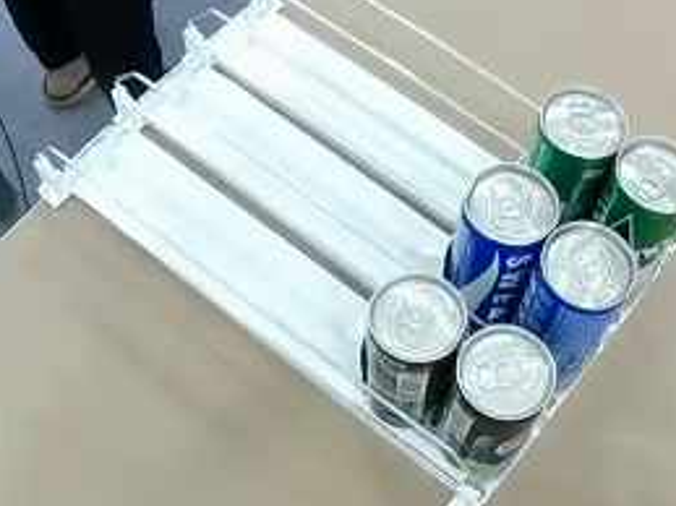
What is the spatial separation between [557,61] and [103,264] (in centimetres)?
38.1

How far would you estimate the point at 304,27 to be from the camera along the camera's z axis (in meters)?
0.735

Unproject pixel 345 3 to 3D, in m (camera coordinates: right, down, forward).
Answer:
(0.005, -0.203, 0.747)

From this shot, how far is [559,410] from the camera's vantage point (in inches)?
23.24

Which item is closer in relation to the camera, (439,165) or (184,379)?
(184,379)

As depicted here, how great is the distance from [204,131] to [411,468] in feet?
0.944

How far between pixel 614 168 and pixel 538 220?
68 millimetres

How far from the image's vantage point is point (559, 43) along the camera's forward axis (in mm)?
732

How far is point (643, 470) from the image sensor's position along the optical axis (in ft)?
1.873

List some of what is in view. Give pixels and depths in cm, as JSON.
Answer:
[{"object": "dispenser", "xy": [280, 142], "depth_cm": 67.9}]

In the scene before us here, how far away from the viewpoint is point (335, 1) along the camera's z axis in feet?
2.458

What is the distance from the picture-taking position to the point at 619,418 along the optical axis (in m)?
0.588

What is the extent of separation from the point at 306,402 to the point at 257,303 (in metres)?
0.075

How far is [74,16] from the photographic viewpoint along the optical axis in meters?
1.415

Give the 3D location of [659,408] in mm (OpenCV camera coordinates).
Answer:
(213, 100, 590)

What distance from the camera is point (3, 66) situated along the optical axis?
74.47 inches

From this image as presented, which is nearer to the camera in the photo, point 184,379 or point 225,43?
point 184,379

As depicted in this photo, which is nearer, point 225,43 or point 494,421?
point 494,421
